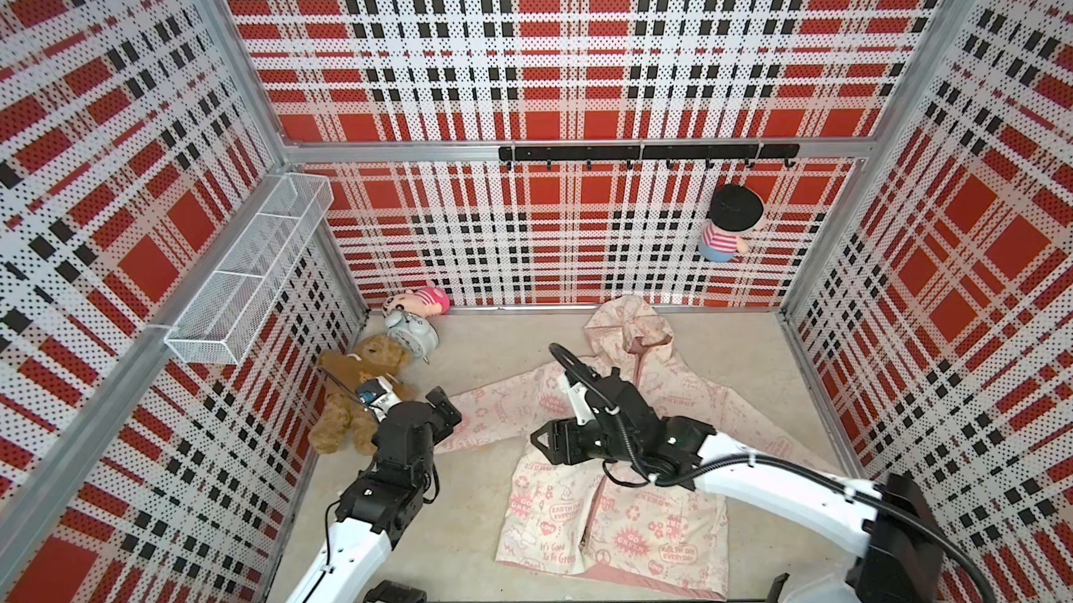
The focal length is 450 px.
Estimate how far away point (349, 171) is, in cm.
96.3
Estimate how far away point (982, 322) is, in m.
0.711
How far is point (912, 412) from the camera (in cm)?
85.1
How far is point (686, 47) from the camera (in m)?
0.791
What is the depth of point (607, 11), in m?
0.748
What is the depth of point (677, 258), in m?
1.182
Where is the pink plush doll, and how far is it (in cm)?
(426, 302), 117.7 cm
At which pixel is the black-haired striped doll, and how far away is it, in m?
(734, 209), 0.942 m
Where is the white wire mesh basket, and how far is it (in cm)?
(213, 327), 69.3 cm
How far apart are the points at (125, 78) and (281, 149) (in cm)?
29.1
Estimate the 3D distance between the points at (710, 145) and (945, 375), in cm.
59.5
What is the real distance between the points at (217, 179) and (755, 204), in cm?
100.3
